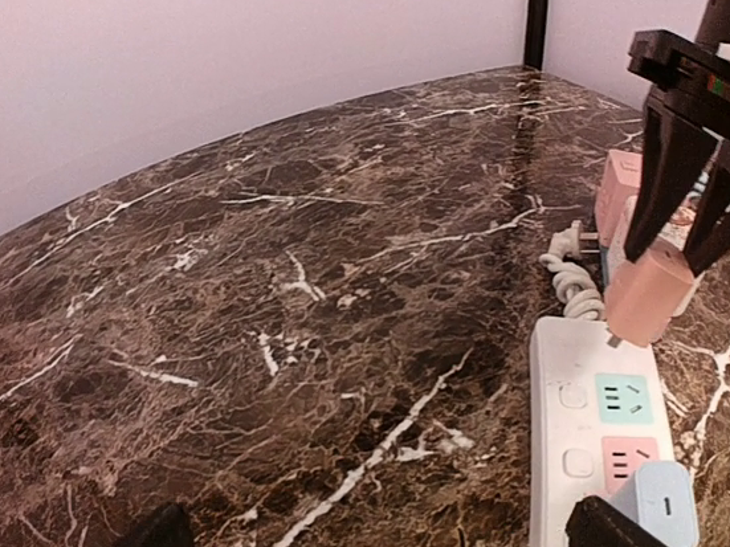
Depth check: is the surface at (129, 499) in front of the surface at (346, 78) from the camera's point of view? Return a boolean.
Answer: True
Does the camera see the surface at (467, 150) from a shorter distance than the surface at (333, 397)? Return a boolean.
Answer: False
How far is the surface at (689, 260) from where the picture was taken in cm?
Answer: Roughly 18.0cm
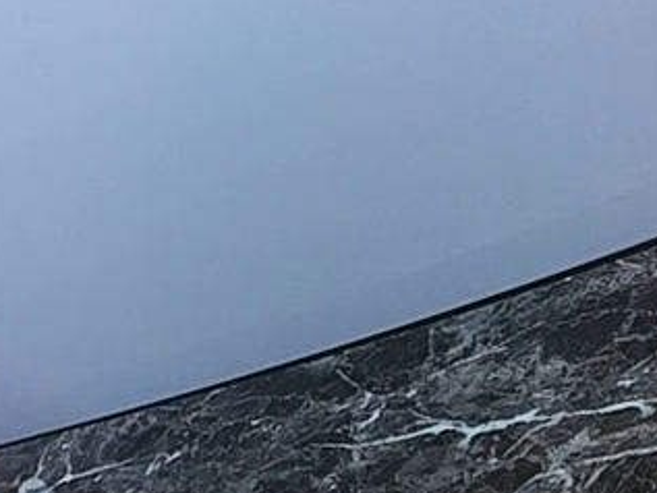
Depth check: is the surface at (175, 475) in front of the surface at (398, 59) from the camera's point of view? Return a boolean.
Answer: False
Does the camera see the surface at (235, 67) from a shorter distance than the surface at (322, 338)? Return a boolean.
Answer: True
How far is the surface at (552, 332) from where the picture was taken in cm?
Answer: Roughly 54.1cm
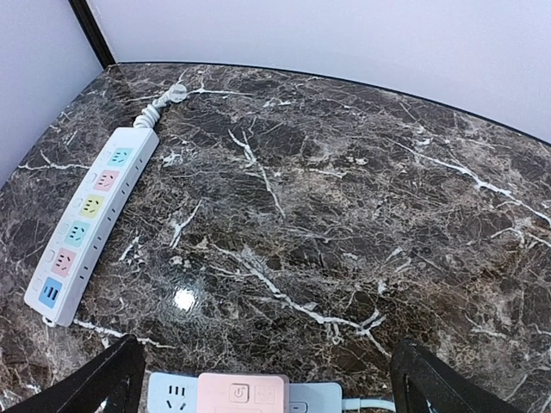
Depth check: is the surface at (332, 392) in front of the surface at (187, 357) from the camera's point of view? Return a boolean.
Answer: True
Does the camera see the surface at (504, 273) from a shorter distance than the surface at (123, 12)? Return a boolean.
Answer: True
How far is the surface at (320, 338) from where the picture was taken in cm?
Answer: Roughly 25.9cm
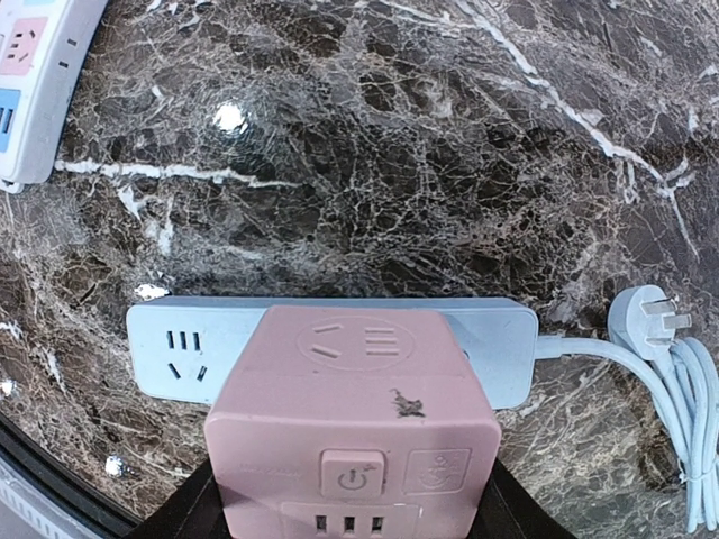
Depth check: is the surface at (120, 203) in front of the surface at (424, 491) from the camera's point of view? Return a boolean.
Answer: False
Does the camera see the surface at (263, 344) from a shorter distance than the surface at (638, 37)? Return a boolean.
Answer: True
How far is the surface at (203, 165) from where the picture was taken in cm?
Answer: Roughly 16.4cm
